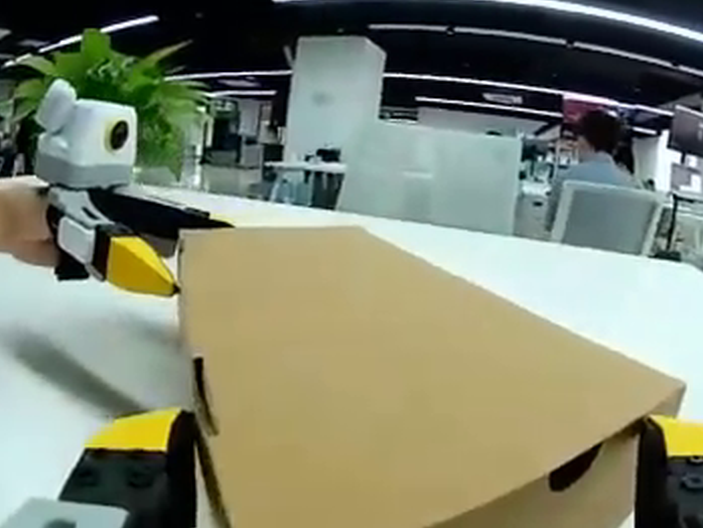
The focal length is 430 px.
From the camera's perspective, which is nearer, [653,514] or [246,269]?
[653,514]

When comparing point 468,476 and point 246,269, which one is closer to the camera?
point 468,476

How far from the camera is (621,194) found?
1.307 m

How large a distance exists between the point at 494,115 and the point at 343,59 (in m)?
1.991

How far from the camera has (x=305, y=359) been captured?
5.43 inches

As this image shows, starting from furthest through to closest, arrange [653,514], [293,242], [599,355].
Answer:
[293,242]
[599,355]
[653,514]

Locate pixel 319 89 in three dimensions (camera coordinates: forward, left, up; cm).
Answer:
(468.7, 41.1, 203.3)

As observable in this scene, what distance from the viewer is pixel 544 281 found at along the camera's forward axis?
604 millimetres

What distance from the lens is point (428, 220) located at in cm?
106.0

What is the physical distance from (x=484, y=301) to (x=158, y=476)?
0.159 meters

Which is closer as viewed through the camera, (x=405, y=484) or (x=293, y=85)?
(x=405, y=484)

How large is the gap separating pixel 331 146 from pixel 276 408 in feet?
16.209

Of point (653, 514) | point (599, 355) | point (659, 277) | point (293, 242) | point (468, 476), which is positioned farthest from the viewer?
point (659, 277)

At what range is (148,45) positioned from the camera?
434.8cm

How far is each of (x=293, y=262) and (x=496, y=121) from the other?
17.145 ft

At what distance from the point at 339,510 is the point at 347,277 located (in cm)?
15.2

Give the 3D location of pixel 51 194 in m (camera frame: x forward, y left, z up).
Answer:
(0.231, 0.205, 0.041)

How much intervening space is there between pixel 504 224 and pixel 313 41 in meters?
4.462

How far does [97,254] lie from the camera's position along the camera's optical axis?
0.217m

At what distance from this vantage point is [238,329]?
154 mm

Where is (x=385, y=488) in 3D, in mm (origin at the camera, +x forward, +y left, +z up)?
(84, -6, -49)

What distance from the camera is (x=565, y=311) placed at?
0.471 m

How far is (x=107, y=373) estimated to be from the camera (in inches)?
10.43
